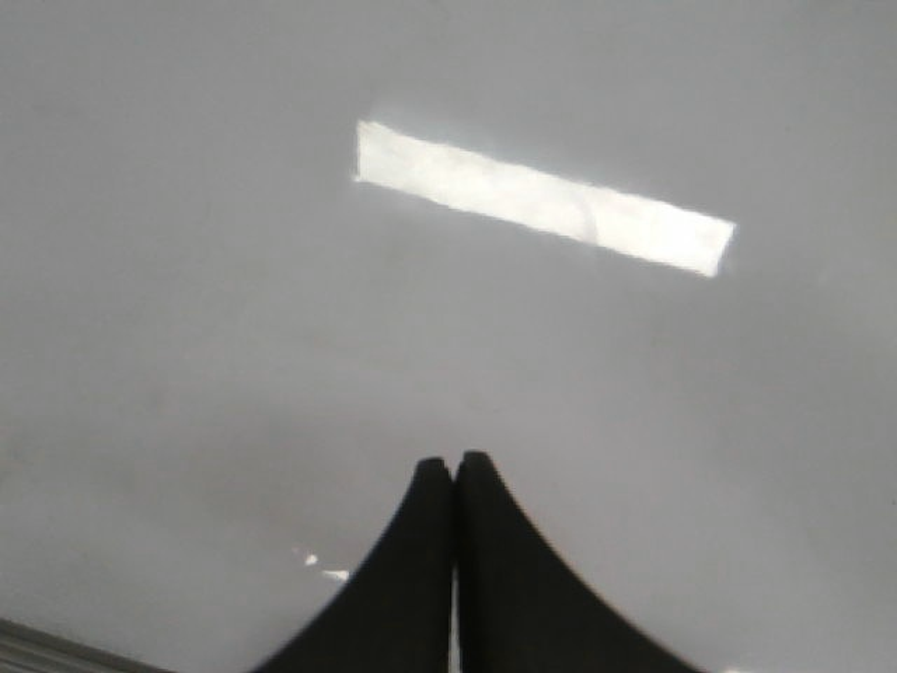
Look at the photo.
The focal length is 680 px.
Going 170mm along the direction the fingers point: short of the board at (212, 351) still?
nope
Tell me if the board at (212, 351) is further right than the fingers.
nope
